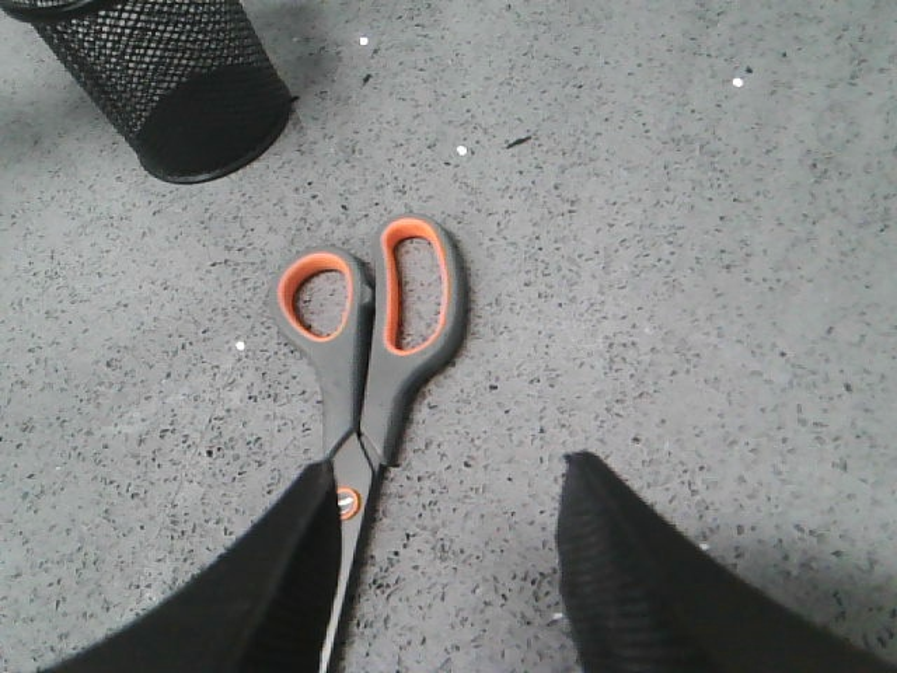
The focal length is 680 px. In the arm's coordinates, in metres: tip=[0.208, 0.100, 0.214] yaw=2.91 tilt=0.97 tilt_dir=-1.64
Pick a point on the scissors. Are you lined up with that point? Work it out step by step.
Scissors: pixel (372, 377)
Where the gripper would land if lowered straight down: (543, 623)
Offset right in the picture ≈ -0.051 m
Offset up in the picture ≈ 0.082 m
Picture right, in the arm's axes = (cos(yaw), sin(yaw)) = (cos(2.91), sin(2.91)) = (-0.973, 0.230)
Picture up, in the arm's axes = (-sin(yaw), cos(yaw)) = (-0.230, -0.973)
Move = offset right * picture right + offset up * picture up = -0.051 * (-0.973, 0.230) + 0.082 * (-0.230, -0.973) = (0.031, -0.092) m
Goal = tip + move = (0.208, 0.100) + (0.031, -0.092) = (0.239, 0.008) m
Distance to move = sqrt(0.031^2 + (-0.092)^2) = 0.097 m
Lined up (within 0.02 m)? 0.097 >= 0.02, so no
